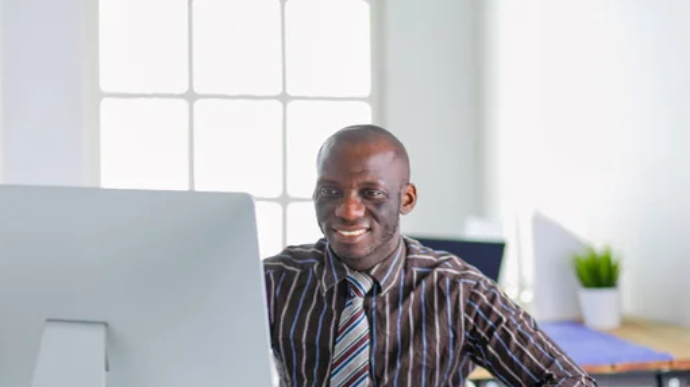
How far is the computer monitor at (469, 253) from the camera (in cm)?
352.5
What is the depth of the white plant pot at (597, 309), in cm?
383.4
